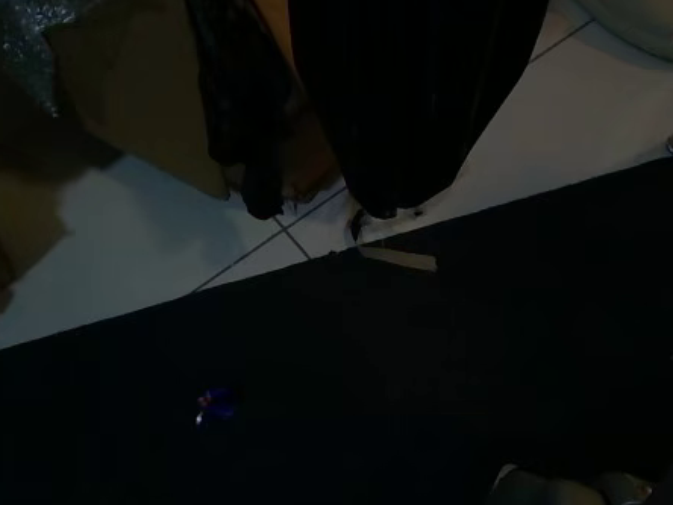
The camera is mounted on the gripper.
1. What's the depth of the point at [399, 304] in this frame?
71.1 cm
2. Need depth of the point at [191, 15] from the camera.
47.8 cm
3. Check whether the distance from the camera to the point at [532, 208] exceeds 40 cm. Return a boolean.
true
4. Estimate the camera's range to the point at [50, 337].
70.9 cm
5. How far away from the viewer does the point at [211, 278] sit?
74.2 cm
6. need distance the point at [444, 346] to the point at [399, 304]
7.3 cm
